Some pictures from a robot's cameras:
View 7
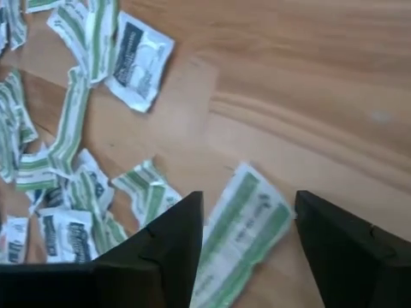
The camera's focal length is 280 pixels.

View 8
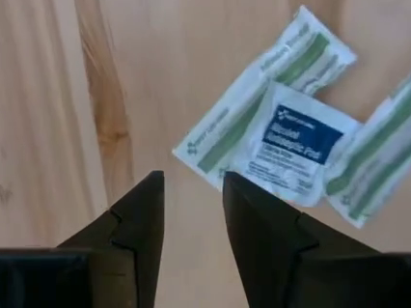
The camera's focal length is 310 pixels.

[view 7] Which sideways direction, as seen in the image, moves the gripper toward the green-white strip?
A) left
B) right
A) left
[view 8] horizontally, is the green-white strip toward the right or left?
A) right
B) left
A) right
